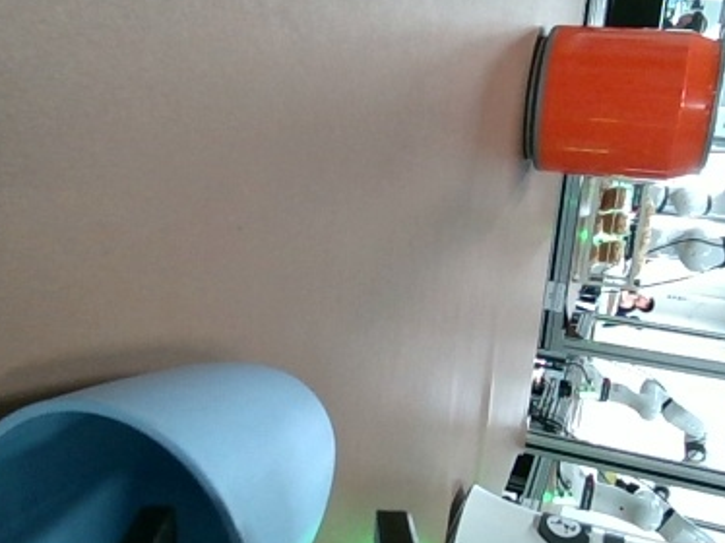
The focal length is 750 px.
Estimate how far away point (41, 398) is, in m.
0.20
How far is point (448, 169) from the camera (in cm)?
59.5
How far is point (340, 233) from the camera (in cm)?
39.4
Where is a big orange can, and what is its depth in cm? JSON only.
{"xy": [619, 99], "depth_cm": 86.6}
